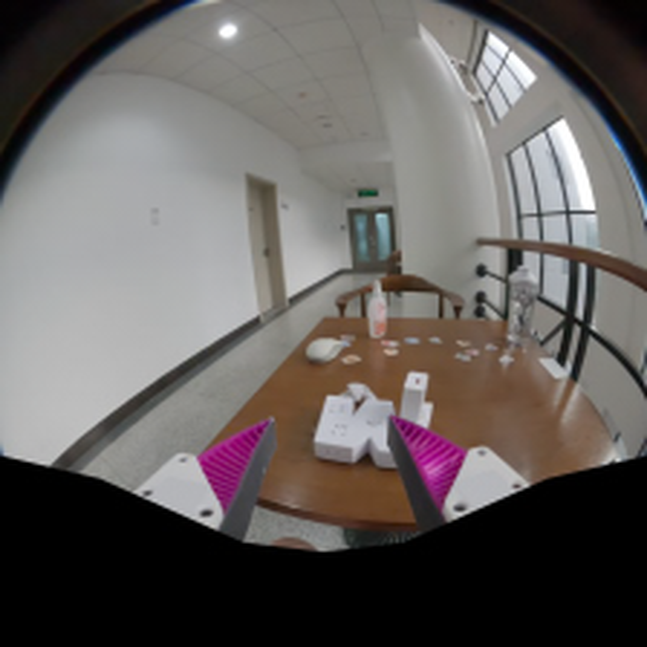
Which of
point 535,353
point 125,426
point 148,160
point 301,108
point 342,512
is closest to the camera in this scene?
point 342,512

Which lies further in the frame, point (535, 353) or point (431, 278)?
point (431, 278)

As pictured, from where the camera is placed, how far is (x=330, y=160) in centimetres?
442.0

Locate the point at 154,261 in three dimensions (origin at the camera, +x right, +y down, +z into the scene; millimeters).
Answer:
(-1390, -503, 1685)

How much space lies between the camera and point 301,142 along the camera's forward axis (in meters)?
4.08

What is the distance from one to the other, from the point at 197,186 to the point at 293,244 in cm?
242.5

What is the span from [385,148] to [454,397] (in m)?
5.27

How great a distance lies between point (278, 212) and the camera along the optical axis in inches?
146.25

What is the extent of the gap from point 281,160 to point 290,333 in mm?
3167

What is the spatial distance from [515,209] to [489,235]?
5231mm

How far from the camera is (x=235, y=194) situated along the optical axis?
268.0cm

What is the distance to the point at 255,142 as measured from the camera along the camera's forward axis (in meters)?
2.94

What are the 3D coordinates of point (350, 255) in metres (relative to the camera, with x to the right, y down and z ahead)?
(0.821, -2.045, 7.509)

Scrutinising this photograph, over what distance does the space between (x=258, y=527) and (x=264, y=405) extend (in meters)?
0.76

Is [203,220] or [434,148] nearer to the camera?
[434,148]

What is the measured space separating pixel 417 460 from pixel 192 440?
59.82 inches

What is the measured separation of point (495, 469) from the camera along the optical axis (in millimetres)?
69

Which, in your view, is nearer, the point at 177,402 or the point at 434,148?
the point at 434,148

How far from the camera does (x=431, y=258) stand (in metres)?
1.58

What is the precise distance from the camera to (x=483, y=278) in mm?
1438

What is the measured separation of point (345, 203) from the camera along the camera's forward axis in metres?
7.12

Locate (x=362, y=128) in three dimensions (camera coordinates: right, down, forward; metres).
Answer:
(0.701, -3.538, 3.544)

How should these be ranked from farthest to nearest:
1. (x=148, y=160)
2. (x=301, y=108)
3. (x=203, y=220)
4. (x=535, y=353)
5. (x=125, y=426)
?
(x=301, y=108)
(x=203, y=220)
(x=148, y=160)
(x=125, y=426)
(x=535, y=353)
